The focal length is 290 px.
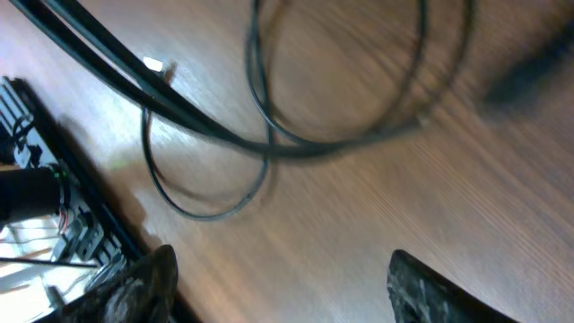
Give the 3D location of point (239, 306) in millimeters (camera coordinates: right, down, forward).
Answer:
(-47, 154, 306)

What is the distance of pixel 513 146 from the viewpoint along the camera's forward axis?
0.195 meters

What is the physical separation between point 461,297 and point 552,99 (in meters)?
0.193

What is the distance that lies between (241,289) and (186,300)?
0.278 feet

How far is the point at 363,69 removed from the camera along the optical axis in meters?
0.232

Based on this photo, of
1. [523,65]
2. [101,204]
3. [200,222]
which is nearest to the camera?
[523,65]

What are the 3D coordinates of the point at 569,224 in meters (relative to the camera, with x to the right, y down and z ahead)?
(0.184, 0.042, 0.187)

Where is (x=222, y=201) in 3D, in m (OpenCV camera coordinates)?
(-0.064, 0.043, 0.303)

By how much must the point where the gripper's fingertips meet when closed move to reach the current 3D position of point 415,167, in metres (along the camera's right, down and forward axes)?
(0.101, -0.029, 0.128)

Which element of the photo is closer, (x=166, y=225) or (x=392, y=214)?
(x=392, y=214)

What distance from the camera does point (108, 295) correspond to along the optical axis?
0.207 feet

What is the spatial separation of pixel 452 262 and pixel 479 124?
104 millimetres

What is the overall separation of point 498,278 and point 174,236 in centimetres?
31.0

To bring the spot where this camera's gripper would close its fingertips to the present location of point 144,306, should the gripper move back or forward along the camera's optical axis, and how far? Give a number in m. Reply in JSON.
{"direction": "back", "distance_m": 0.020}

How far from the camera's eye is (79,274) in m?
0.404

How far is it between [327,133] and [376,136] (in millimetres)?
40

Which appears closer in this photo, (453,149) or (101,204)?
(453,149)

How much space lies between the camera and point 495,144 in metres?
0.200

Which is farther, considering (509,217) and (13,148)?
(13,148)

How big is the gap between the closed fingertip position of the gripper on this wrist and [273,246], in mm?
193

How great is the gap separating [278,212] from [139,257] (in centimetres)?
20.2

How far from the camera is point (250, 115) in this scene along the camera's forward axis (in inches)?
11.02

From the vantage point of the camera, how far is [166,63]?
1.047 ft

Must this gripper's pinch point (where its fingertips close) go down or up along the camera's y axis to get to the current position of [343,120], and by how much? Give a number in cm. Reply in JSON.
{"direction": "up", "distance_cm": 6.8}

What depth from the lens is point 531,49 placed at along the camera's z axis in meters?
0.187

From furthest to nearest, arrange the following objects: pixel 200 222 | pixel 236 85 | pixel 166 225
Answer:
pixel 166 225, pixel 200 222, pixel 236 85

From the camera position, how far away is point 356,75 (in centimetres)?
23.5
